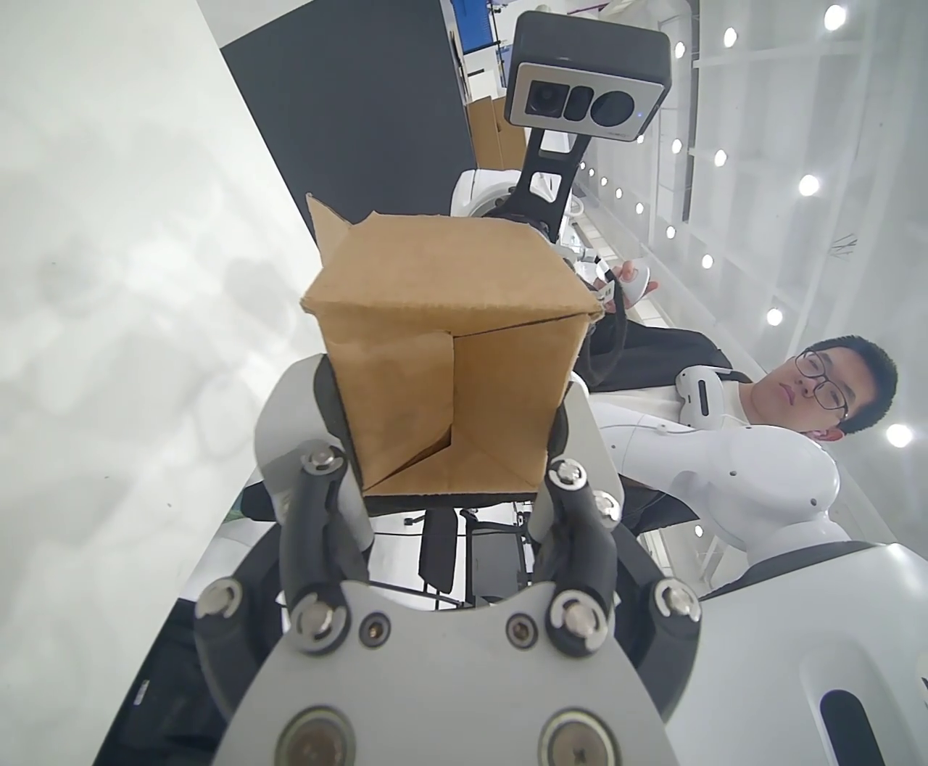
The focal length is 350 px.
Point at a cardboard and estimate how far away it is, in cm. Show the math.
Pixel: (452, 326)
Opposite edges: (326, 345), (574, 361)
Span in the image = √((574 - 326)² + (361 - 345)²) = 249 px
Real span ≈ 7.1 cm
Distance from the camera = focal length · real span / span in the image = 350 · 7.1 / 249 = 10.0 cm
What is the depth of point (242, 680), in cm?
5.7
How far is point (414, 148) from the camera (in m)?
0.847
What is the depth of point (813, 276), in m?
3.520
